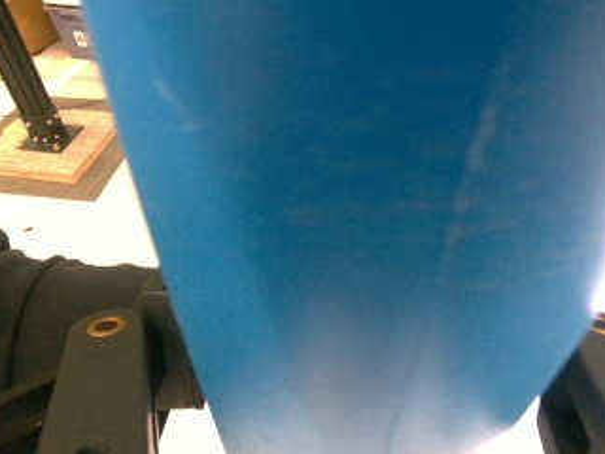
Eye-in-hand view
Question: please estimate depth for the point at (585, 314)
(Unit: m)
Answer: Close to 0.059 m.

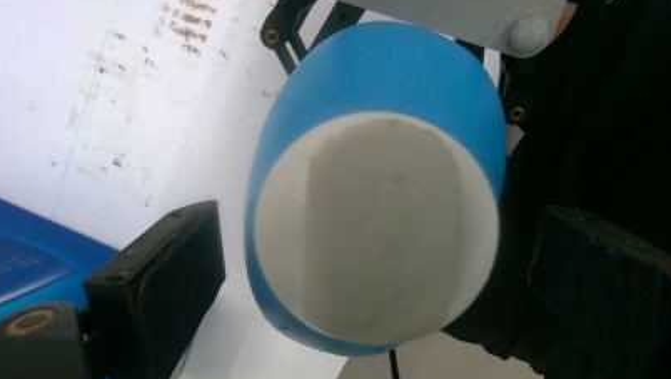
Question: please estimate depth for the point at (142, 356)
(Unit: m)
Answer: Close to 0.065 m.

